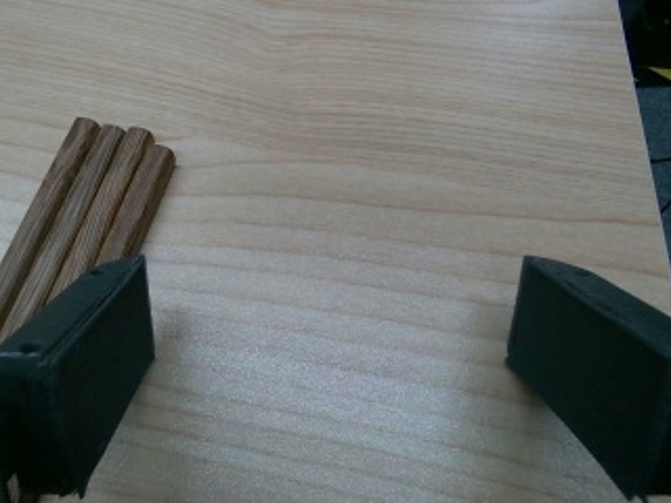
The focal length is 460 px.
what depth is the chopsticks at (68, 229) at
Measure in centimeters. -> Approx. 10.3 centimeters.
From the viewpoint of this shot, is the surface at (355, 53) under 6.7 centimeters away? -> No.
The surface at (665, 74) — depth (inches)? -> Approx. 41.4 inches.
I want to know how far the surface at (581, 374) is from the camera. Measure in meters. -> Approx. 0.074 meters.
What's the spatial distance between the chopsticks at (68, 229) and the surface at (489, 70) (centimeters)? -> Approx. 13.1 centimeters.
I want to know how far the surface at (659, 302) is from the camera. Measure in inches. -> Approx. 4.5 inches.
